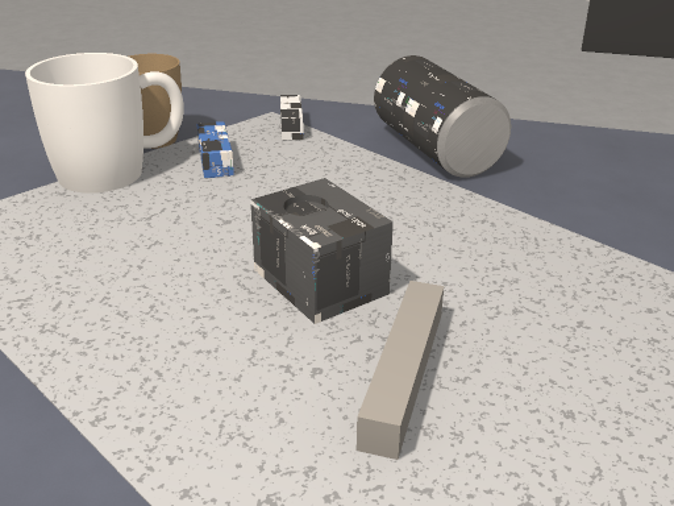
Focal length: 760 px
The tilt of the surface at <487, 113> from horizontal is 90°.
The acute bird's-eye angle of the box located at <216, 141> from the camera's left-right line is 77°.
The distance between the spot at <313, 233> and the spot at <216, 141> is 216 mm.
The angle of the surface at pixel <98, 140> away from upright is 4°.
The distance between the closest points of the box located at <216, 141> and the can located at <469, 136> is 132 mm.
